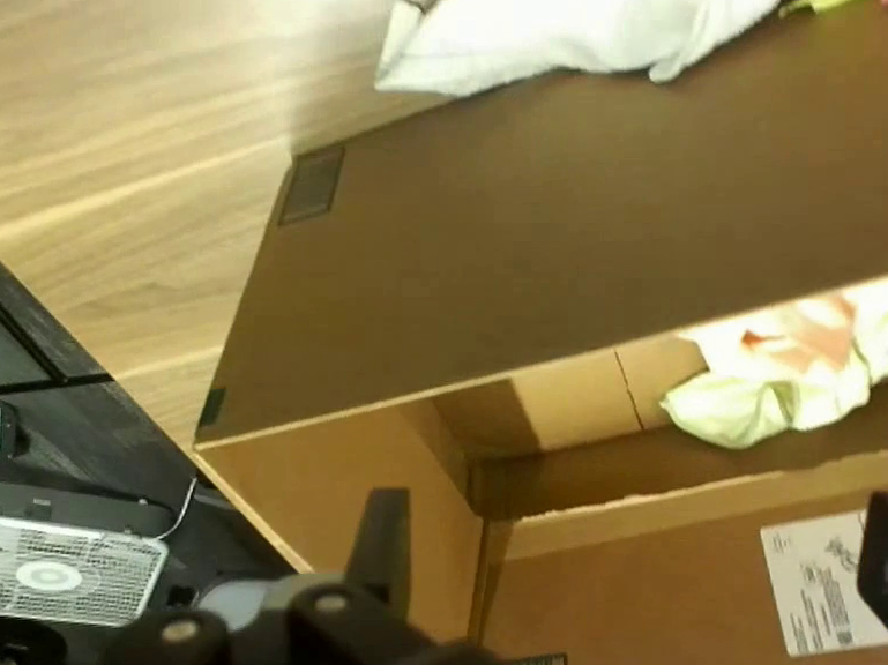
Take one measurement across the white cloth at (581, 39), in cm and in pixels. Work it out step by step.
Real size: about 20.4 cm
Edges: (386, 39), (731, 39)
Size in the image = 731 - 386 = 345 px
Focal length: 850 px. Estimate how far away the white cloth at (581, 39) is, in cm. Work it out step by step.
Depth = focal length * real size / size in the image = 850 * 20.4 / 345 = 50.3 cm
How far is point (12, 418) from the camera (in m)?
1.963
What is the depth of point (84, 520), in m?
2.088
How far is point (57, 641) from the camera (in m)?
2.672
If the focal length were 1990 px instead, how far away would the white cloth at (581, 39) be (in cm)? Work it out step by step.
Depth = focal length * real size / size in the image = 1990 * 20.4 / 345 = 117.7 cm
